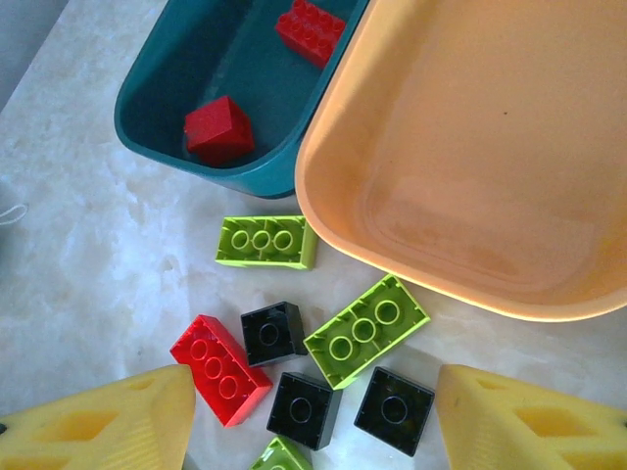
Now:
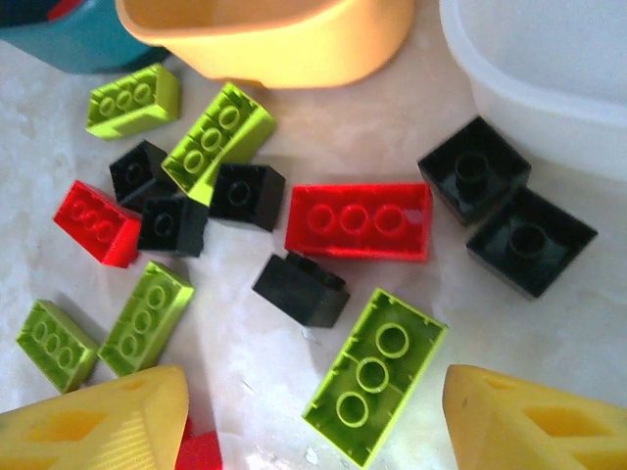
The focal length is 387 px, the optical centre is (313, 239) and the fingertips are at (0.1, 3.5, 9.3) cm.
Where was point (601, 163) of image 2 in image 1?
out of view
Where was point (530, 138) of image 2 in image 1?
out of view
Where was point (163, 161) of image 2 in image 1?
[305, 335]
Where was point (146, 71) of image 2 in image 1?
[290, 217]
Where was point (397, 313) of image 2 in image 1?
out of view
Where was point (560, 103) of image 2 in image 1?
out of view
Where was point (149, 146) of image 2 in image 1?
[288, 308]
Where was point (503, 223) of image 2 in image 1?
out of view
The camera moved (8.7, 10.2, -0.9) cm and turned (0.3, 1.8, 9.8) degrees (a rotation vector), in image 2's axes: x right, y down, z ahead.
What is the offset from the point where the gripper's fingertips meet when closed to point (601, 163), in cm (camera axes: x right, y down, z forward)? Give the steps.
In image 1: out of view, so can't triangulate
Estimated depth ≈ 13.5 cm
Right of the camera ≈ 10.2 cm
Down from the camera ≈ -2.7 cm
From the fingertips = (right, down, depth) - fingertips = (10.2, -2.7, 13.5) - (0.1, 3.5, 9.3) = (10.1, -6.2, 4.2) cm
Between the fingers? no
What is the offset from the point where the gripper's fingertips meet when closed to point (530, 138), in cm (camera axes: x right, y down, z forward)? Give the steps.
In image 1: out of view, so can't triangulate
Estimated depth ≈ 14.6 cm
Right of the camera = (x - centre x) · depth / focal length = (530 - 313) · 14.6 / 387 = 8.2 cm
Down from the camera = (y - centre y) · depth / focal length = (138 - 239) · 14.6 / 387 = -3.8 cm
From the fingertips = (right, down, depth) - fingertips = (8.2, -3.8, 14.6) - (0.1, 3.5, 9.3) = (8.1, -7.3, 5.3) cm
Between the fingers? no
